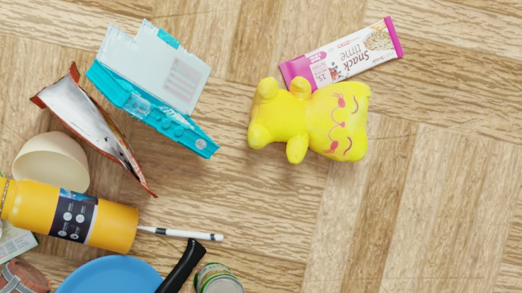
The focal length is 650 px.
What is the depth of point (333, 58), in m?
1.041
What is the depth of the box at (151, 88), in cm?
95.2
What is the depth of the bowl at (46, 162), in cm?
100.5
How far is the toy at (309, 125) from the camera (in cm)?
102.3
